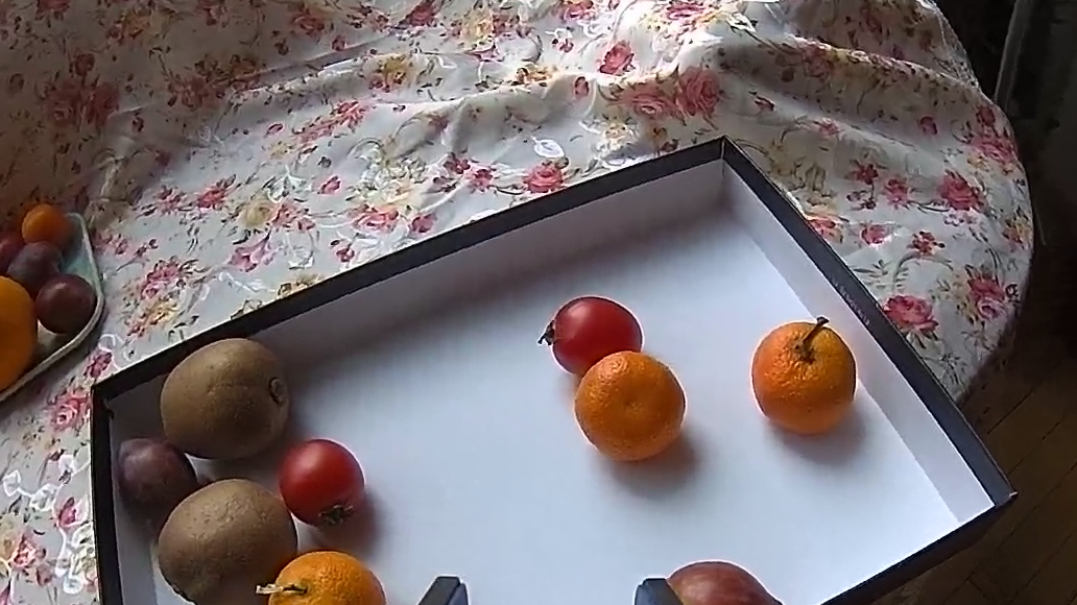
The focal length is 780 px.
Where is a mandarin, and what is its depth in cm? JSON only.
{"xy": [626, 402], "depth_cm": 28.7}
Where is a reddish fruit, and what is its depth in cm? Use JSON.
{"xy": [585, 331], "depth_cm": 31.4}
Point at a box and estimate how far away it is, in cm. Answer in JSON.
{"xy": [417, 359], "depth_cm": 34.8}
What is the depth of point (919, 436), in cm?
28.6
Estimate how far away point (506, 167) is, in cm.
41.8
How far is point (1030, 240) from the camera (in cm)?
37.8
